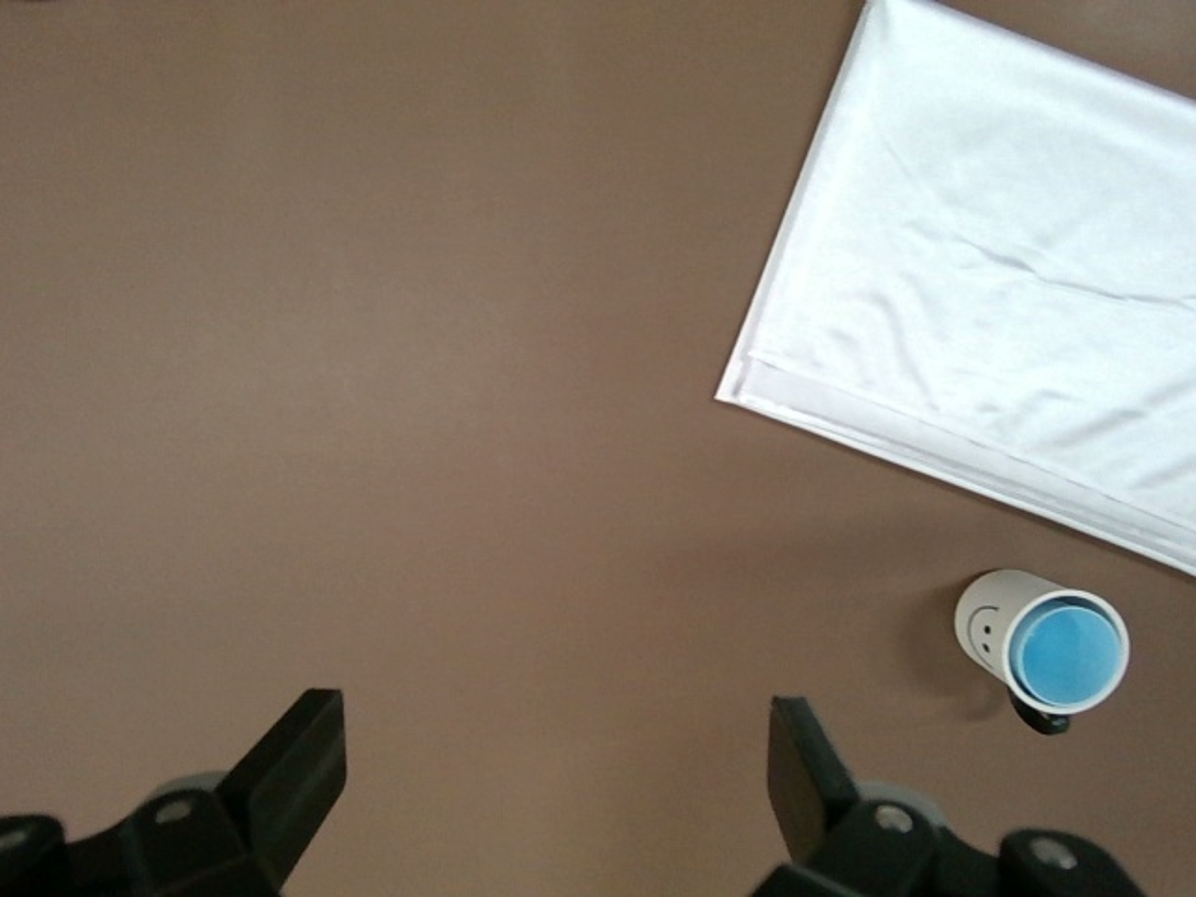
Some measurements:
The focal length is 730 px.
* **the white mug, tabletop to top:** 104 millimetres
